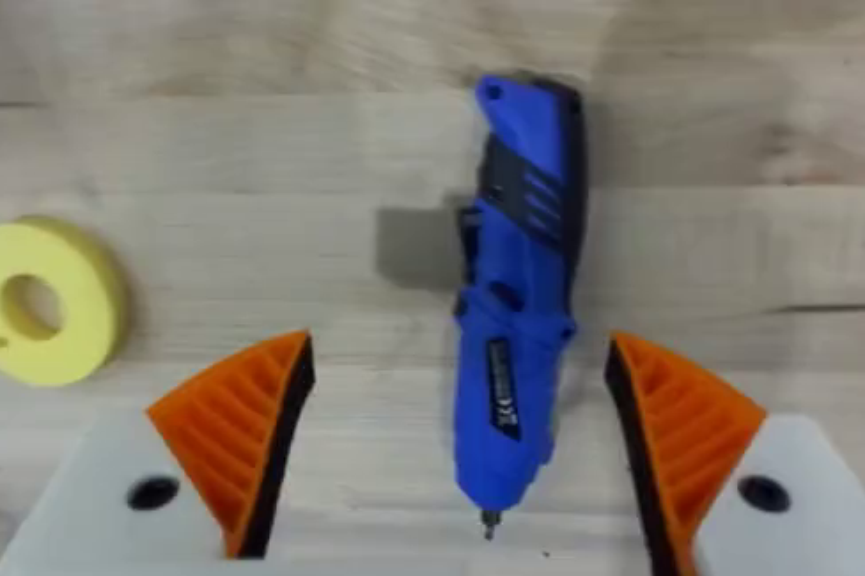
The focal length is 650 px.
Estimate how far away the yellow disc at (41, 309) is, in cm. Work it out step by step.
True size: about 8.9 cm
Edge pixels: (12, 222), (66, 383)
Apparent size = sqrt((66 - 12)^2 + (383 - 222)^2) = 170 px
Depth = focal length * true size / apparent size = 650 * 8.9 / 170 = 34.0 cm
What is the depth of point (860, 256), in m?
0.297
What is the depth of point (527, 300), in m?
0.280
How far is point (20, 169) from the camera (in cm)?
32.9
